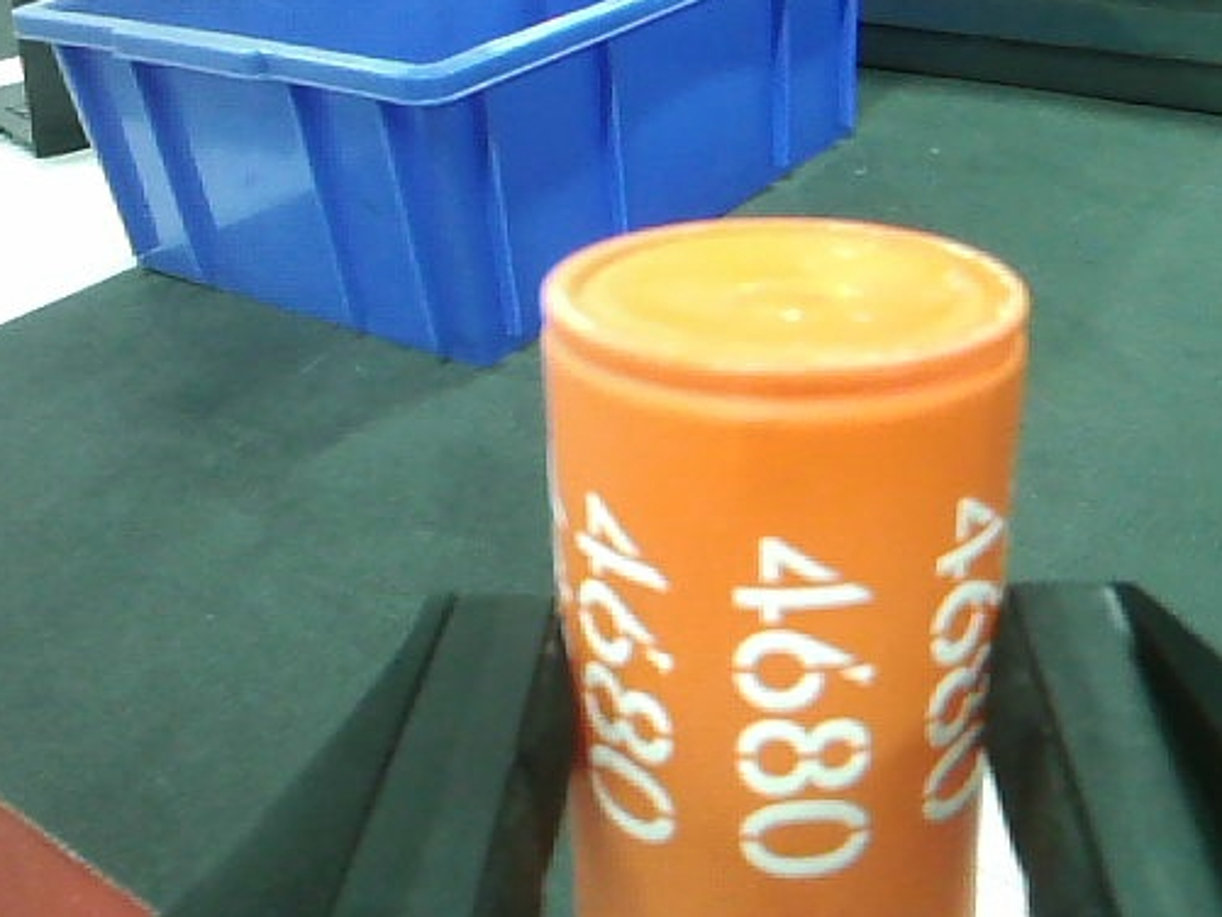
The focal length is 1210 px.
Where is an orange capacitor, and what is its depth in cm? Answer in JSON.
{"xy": [786, 525], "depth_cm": 9.0}
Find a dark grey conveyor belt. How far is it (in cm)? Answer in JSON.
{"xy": [1208, 332], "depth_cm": 66.8}
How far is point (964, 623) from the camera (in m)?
0.101
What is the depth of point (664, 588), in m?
0.095
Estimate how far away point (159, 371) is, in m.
0.684
